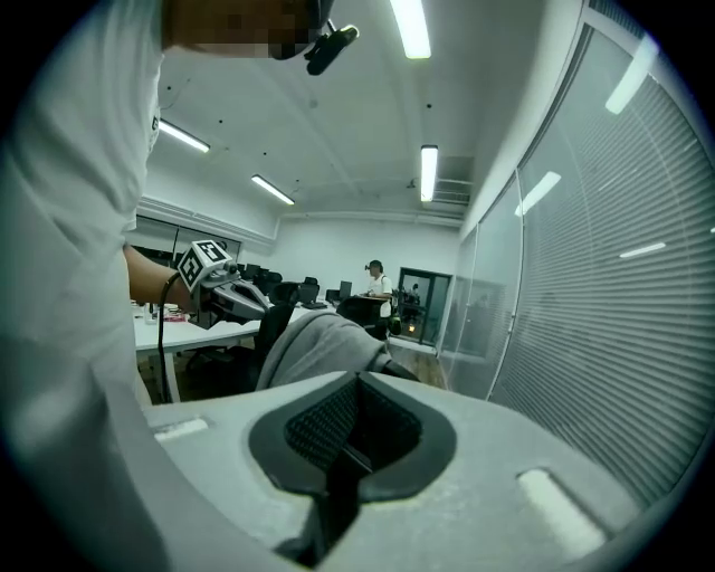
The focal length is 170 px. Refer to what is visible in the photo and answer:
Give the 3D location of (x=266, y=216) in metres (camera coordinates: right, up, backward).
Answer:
(-2.905, 2.176, -4.685)

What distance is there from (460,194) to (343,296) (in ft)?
11.218

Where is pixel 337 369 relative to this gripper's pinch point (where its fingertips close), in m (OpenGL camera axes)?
(-0.018, -0.048, -0.084)

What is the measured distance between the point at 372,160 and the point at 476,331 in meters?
3.553

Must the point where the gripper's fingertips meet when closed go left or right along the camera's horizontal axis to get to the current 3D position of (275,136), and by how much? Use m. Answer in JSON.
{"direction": "left", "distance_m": 1.587}

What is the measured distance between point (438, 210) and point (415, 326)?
117.98 inches

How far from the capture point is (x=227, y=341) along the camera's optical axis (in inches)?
40.20

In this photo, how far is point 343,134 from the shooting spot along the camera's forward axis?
7.899 ft

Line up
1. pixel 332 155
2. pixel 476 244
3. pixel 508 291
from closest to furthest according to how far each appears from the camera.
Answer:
pixel 508 291
pixel 476 244
pixel 332 155

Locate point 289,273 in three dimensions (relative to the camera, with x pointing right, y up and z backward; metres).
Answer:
(-2.153, 0.382, -5.017)

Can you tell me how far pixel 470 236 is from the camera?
2618 millimetres

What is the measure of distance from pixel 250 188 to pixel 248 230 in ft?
4.098

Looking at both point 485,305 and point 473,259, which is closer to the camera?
point 485,305

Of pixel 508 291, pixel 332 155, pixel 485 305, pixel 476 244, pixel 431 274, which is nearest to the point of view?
pixel 508 291

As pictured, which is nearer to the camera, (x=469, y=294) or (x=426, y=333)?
(x=469, y=294)

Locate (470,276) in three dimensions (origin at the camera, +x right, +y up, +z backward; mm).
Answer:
(1749, 140, -2353)

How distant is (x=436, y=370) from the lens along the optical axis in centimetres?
291.3

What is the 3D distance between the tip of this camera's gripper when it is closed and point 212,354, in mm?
1343

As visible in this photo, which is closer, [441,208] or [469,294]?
[469,294]

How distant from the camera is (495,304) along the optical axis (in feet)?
4.363

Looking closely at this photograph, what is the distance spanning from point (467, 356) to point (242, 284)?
7.570ft

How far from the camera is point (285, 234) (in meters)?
5.133

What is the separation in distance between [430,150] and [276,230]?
16.460 ft

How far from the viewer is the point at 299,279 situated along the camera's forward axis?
193.16 inches

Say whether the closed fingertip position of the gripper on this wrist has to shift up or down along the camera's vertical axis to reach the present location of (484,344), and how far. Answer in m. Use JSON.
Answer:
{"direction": "down", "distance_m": 0.532}

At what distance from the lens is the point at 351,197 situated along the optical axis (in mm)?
4456

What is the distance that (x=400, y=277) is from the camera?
416.5cm
